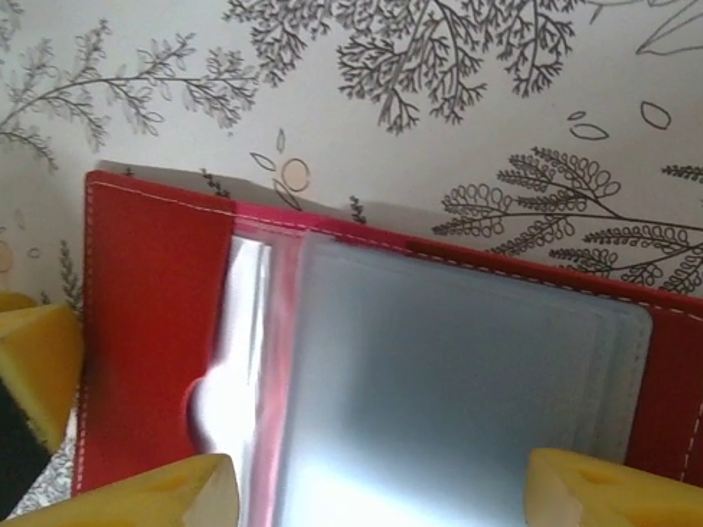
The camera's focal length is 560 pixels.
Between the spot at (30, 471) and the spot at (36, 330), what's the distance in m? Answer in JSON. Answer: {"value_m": 0.034}
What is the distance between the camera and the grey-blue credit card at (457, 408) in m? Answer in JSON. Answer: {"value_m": 0.106}
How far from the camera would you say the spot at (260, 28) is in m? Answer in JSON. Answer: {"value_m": 0.127}
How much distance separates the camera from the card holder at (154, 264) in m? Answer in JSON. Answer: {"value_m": 0.148}
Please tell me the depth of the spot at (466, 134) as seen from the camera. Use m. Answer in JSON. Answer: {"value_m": 0.105}
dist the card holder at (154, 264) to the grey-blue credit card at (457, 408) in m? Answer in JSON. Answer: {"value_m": 0.087}
